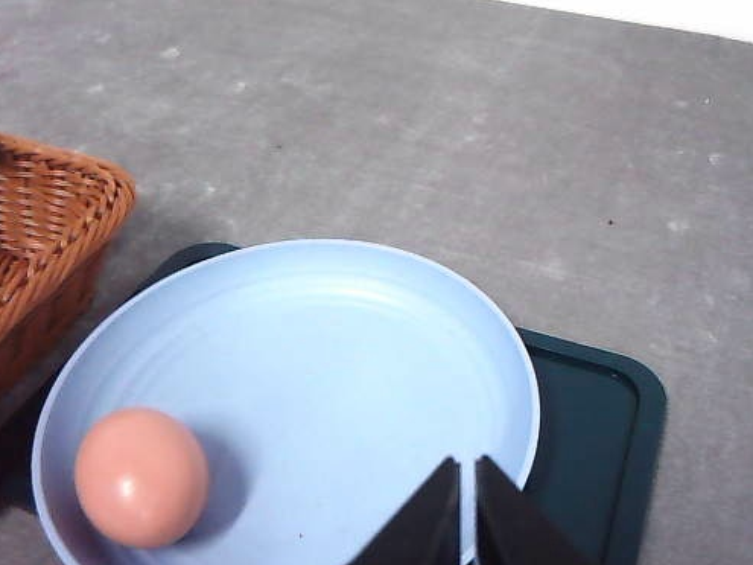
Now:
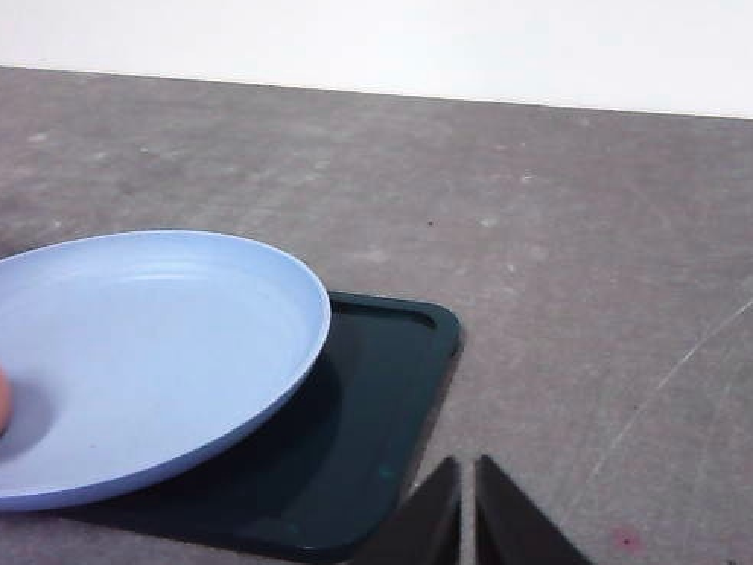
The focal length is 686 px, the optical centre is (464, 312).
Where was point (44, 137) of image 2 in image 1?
[177, 53]
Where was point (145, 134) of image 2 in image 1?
[283, 56]
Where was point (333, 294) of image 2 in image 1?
[525, 336]
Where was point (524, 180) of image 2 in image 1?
[712, 161]
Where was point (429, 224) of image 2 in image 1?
[610, 223]
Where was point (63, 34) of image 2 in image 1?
out of view
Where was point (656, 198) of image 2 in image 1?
out of view
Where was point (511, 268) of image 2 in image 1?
[711, 302]
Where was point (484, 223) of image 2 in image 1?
[673, 226]
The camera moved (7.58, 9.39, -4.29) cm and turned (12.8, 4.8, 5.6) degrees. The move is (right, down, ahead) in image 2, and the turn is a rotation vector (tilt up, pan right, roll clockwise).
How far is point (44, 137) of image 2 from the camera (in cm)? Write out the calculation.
In image 1: (177, 53)
Lens distortion: small
Without the rotation = (177, 53) rotated by (-12.8, -4.8, -5.6) degrees = (108, 241)
Shift in y = 241 - 137 = 104 px
Pixels from centre = 241 - 312 = -71 px
Depth = (focal length · move down - pixels from centre · move ahead) / shift = (686 · 9.39 - (-71) · (-4.29)) / 104 = (6441.54 - 304.59) / 104 = 6136.95 / 104 = 59.0 cm
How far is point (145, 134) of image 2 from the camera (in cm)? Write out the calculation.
In image 1: (283, 56)
Lens distortion: small
Without the rotation = (283, 56) rotated by (-12.8, -4.8, -5.6) degrees = (215, 236)
Shift in y = 236 - 134 = 102 px
Pixels from centre = 236 - 312 = -76 px
Depth = (focal length · move down - pixels from centre · move ahead) / shift = (686 · 9.39 - (-76) · (-4.29)) / 102 = (6441.54 - 326.04) / 102 = 6115.5 / 102 = 60.0 cm
